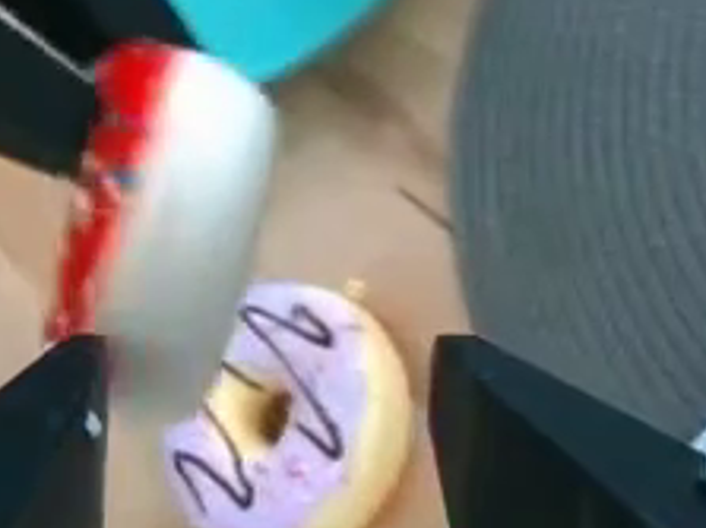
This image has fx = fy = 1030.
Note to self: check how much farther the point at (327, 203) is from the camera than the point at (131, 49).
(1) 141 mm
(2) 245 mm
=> 2
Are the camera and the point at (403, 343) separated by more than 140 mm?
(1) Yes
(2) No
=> 1
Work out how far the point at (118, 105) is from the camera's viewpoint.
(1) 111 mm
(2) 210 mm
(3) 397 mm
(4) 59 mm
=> 1
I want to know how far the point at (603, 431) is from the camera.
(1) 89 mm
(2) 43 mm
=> 1
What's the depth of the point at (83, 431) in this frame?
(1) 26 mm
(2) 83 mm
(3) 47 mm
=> 2
